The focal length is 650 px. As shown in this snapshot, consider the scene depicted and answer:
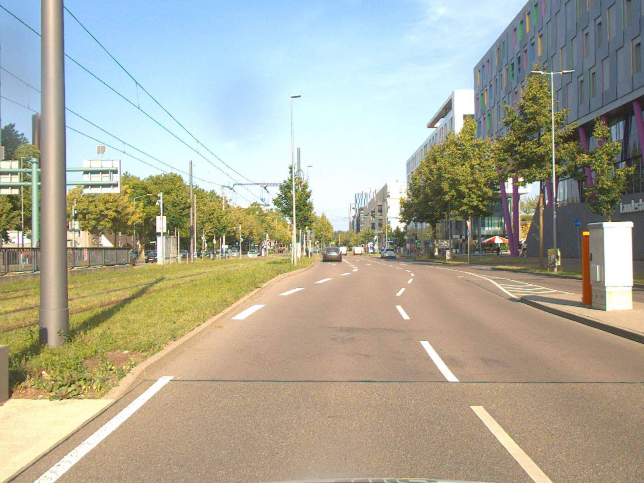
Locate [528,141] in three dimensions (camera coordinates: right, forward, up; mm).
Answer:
(12483, 38713, 5763)

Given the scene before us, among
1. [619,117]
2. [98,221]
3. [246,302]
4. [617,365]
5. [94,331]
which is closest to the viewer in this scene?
[617,365]

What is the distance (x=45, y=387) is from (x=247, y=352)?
3.00m

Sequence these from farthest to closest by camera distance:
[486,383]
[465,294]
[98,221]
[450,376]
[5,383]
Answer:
[98,221], [465,294], [450,376], [486,383], [5,383]

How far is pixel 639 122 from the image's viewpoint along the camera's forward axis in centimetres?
4805

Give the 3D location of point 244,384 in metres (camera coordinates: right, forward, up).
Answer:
(-0.83, 7.04, -1.46)

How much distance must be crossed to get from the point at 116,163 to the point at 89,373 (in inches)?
1684

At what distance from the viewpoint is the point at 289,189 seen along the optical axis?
1767 inches

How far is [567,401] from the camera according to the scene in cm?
618

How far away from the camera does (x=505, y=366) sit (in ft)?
26.2

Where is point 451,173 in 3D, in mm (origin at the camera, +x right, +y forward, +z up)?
(11524, 57448, 5790)

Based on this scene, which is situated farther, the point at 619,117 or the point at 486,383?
the point at 619,117

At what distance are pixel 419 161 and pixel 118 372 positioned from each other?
73.7m

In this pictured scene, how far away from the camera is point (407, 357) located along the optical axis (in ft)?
28.2

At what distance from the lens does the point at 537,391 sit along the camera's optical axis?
6.74 meters

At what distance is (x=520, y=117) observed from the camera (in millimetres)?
39355

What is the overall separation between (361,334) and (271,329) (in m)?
1.61

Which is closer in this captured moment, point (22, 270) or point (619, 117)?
point (22, 270)

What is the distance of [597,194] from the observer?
2922 cm

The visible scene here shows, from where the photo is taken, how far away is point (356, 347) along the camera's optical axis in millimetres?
9457

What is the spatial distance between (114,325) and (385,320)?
16.4 ft

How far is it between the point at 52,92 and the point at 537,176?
33395 millimetres

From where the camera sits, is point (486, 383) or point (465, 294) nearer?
point (486, 383)
